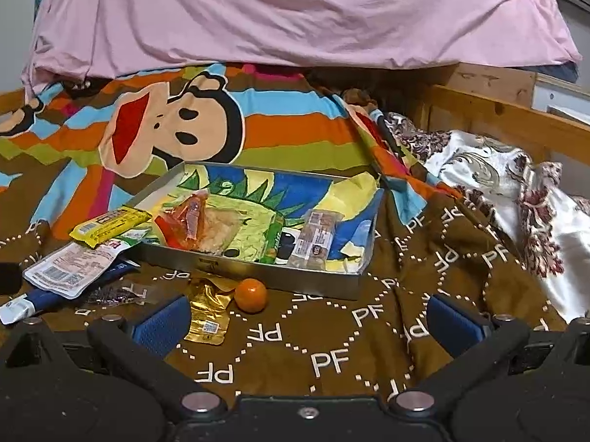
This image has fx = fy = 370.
Would swinging the camera left bring the orange-wrapped snack closer to the middle of the image?
Answer:
Yes
Were the photo reflected across its vertical midline, where would the orange-wrapped snack end up, left or right?
Answer:
Right
